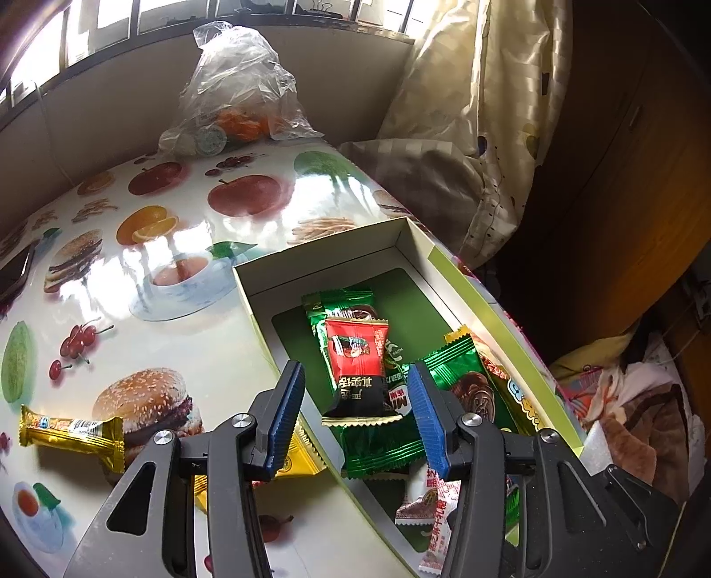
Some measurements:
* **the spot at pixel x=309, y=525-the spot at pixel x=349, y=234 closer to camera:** The spot at pixel x=309, y=525.
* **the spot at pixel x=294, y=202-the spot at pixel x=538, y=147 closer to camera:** The spot at pixel x=294, y=202.
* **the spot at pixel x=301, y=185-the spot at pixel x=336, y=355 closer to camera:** The spot at pixel x=336, y=355.
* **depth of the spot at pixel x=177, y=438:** 65 mm.
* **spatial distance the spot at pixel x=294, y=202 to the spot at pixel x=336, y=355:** 191 mm.
